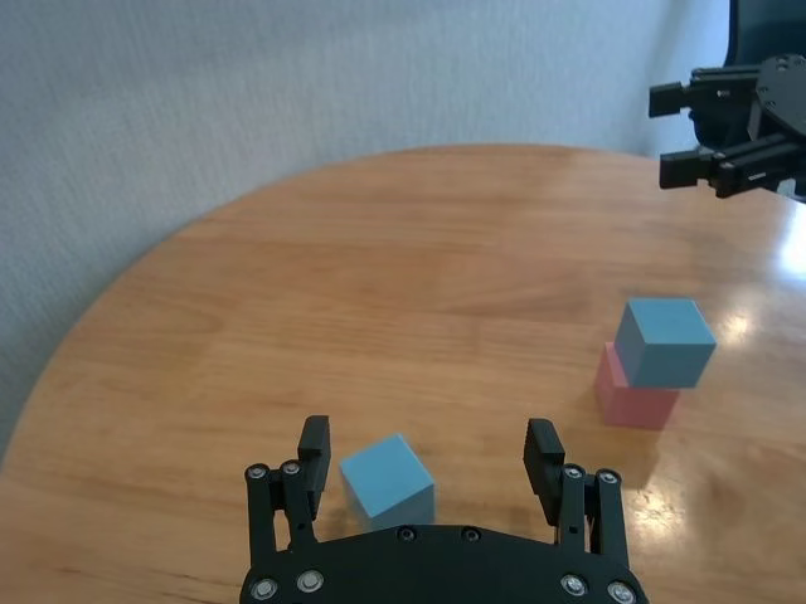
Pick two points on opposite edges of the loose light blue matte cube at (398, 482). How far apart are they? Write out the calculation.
Physical span ~ 3.4 cm
Edge pixels: (349, 497), (429, 474)
Span in pixels = sqrt((429 - 349)**2 + (497 - 474)**2) = 83 px
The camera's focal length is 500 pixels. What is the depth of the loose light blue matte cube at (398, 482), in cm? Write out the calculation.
Depth = focal length * physical span / span in pixels = 500 * 3.4 / 83 = 20.5 cm
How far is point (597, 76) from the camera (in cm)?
108.1
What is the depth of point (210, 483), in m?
0.238
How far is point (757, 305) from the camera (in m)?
0.317
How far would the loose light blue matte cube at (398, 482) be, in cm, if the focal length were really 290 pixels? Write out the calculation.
Depth = focal length * physical span / span in pixels = 290 * 3.4 / 83 = 11.9 cm
